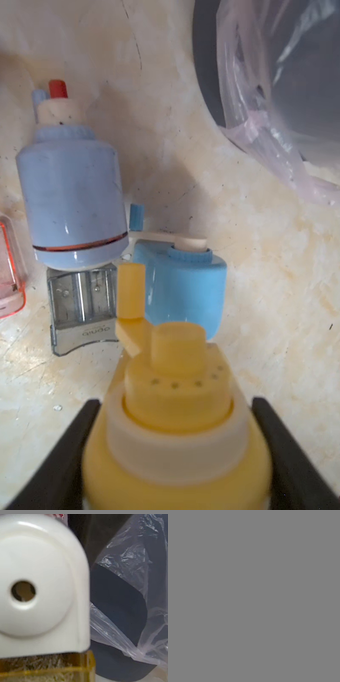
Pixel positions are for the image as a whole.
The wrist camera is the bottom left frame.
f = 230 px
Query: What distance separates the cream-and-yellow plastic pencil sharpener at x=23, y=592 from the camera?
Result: 0.076 m.
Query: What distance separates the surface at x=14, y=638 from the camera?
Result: 0.081 m.
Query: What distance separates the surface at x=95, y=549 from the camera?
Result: 0.093 m.
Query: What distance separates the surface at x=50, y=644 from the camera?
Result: 0.085 m.
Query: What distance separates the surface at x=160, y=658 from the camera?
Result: 0.289 m.
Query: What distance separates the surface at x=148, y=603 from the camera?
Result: 0.252 m.
